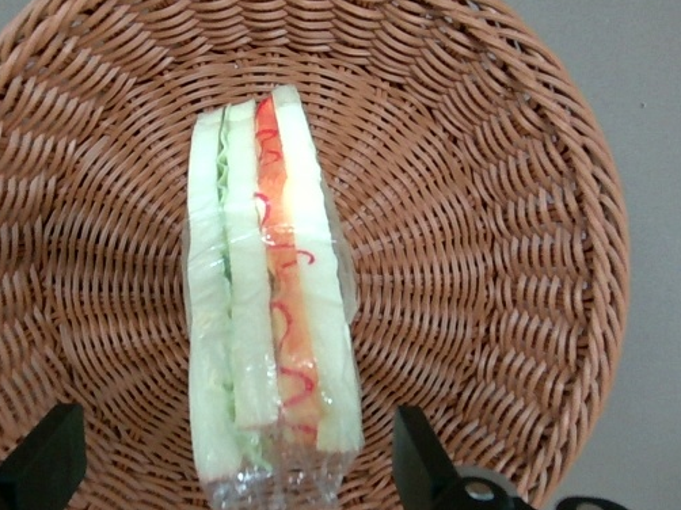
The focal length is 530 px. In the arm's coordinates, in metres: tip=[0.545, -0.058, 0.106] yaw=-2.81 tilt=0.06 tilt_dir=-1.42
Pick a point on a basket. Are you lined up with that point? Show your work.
Basket: at (465, 160)
Where the gripper would land: (242, 414)
Offset right in the image ~ 0.101 m
Offset up in the image ~ 0.082 m
Image right, in the arm's axes = (cos(yaw), sin(yaw)) = (cos(-2.81), sin(-2.81)) = (-0.946, -0.326)
Image up, in the arm's axes = (-sin(yaw), cos(yaw)) = (0.326, -0.946)
Move = offset right * image right + offset up * image up = 0.101 * (-0.946, -0.326) + 0.082 * (0.326, -0.946) = (-0.069, -0.110) m
New position = tip + move = (0.545, -0.058) + (-0.069, -0.110) = (0.476, -0.168) m
Length of the move = sqrt((-0.069)**2 + (-0.110)**2) = 0.130 m
Lined up (within 0.02 m)? 0.130 >= 0.02, so no
